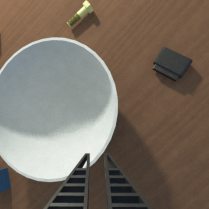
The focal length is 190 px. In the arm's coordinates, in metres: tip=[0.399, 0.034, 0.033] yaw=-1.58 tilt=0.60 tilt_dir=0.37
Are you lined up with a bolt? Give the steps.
Bolt: pixel (81, 13)
Spot straight below the gripper: (116, 143)
Error right in the image: about -0.042 m
Error up in the image: about 0.175 m
Image right, in the arm's axes = (cos(yaw), sin(yaw)) = (cos(-1.58), sin(-1.58)) = (-0.009, -1.000)
Image up, in the arm's axes = (-sin(yaw), cos(yaw)) = (1.000, -0.009)
Move = error right * image right + error up * image up = -0.042 * (-0.009, -1.000) + 0.175 * (1.000, -0.009) = (0.175, 0.040) m
Target = tip + move = (0.399, 0.034) + (0.175, 0.040) = (0.574, 0.074) m
Distance to move = sqrt(0.175^2 + 0.040^2) = 0.180 m
Lined up (within 0.02 m)? 0.180 >= 0.02, so no
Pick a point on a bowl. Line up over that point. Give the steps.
Bowl: pixel (52, 108)
Spot straight below the gripper: (116, 143)
Error right in the image: about -0.087 m
Error up in the image: about 0.047 m
Image right, in the arm's axes = (cos(yaw), sin(yaw)) = (cos(-1.58), sin(-1.58)) = (-0.009, -1.000)
Image up, in the arm's axes = (-sin(yaw), cos(yaw)) = (1.000, -0.009)
Move = error right * image right + error up * image up = -0.087 * (-0.009, -1.000) + 0.047 * (1.000, -0.009) = (0.048, 0.087) m
Target = tip + move = (0.399, 0.034) + (0.048, 0.087) = (0.447, 0.121) m
Distance to move = sqrt(0.048^2 + 0.087^2) = 0.099 m
Lined up before the move (within 0.02 m)? 0.099 >= 0.02, so no
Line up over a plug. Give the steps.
Plug: pixel (171, 64)
Spot straight below the gripper: (116, 143)
Error right in the image: about 0.067 m
Error up in the image: about 0.092 m
Image right, in the arm's axes = (cos(yaw), sin(yaw)) = (cos(-1.58), sin(-1.58)) = (-0.009, -1.000)
Image up, in the arm's axes = (-sin(yaw), cos(yaw)) = (1.000, -0.009)
Move = error right * image right + error up * image up = 0.067 * (-0.009, -1.000) + 0.092 * (1.000, -0.009) = (0.091, -0.068) m
Target = tip + move = (0.399, 0.034) + (0.091, -0.068) = (0.490, -0.034) m
Distance to move = sqrt(0.091^2 + (-0.068)^2) = 0.114 m
Lined up before the move (within 0.02 m)? 0.114 >= 0.02, so no
